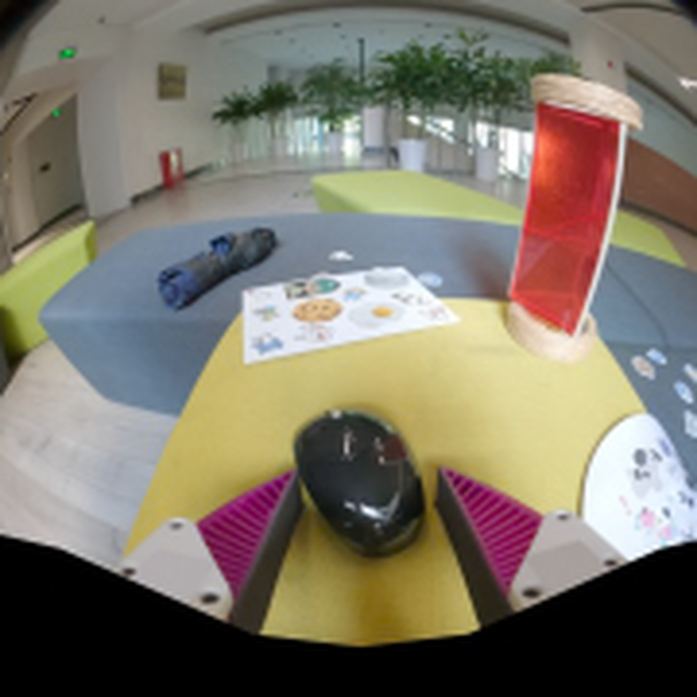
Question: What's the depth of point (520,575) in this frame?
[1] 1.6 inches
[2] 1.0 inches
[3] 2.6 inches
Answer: 3

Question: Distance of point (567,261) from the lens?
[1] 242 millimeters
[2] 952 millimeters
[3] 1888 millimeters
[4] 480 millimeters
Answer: 1

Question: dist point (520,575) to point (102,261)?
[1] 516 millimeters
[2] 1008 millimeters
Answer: 2

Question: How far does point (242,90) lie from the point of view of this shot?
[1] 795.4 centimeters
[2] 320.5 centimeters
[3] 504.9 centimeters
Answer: 3

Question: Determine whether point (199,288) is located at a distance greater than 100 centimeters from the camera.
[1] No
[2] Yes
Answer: 1

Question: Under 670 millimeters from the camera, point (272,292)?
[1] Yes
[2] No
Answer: 1

